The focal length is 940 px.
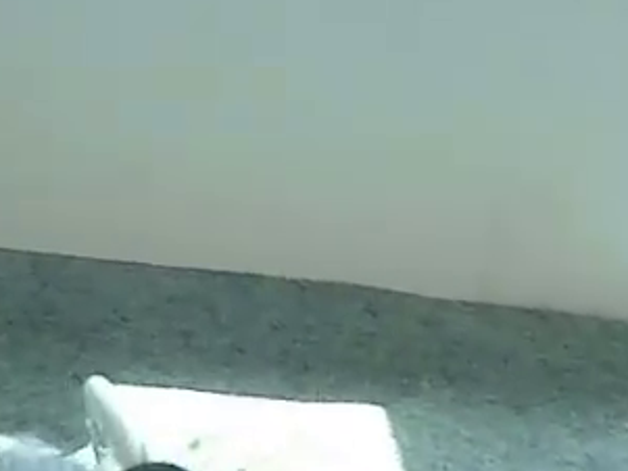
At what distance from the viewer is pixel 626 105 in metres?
0.542

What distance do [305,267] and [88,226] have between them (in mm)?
131

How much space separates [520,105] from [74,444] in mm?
298

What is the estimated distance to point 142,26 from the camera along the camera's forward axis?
47.8 centimetres

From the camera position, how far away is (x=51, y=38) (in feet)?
1.554

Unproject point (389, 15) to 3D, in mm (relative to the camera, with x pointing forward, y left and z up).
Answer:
(494, -37, 109)

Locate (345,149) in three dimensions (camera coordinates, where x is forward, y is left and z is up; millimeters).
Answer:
(530, -17, 47)

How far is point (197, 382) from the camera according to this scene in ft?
1.508

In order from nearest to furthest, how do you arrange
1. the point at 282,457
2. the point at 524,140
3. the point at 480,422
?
the point at 282,457, the point at 480,422, the point at 524,140

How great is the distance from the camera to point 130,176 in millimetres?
519

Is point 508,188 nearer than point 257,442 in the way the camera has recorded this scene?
No

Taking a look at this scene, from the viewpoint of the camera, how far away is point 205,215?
0.539 m

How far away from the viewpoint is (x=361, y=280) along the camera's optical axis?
577 mm

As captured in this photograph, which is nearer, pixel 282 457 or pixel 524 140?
pixel 282 457

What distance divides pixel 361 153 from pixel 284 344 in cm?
11.6

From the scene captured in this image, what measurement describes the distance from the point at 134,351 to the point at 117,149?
11.4 centimetres

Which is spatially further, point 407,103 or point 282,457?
point 407,103

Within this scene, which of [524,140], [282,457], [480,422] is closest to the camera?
[282,457]

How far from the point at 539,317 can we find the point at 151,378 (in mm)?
248

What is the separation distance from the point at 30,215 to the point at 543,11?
0.292 m

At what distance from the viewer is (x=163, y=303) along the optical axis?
511mm

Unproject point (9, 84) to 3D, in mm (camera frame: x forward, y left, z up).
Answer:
(483, 157, 78)

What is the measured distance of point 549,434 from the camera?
48.6 cm
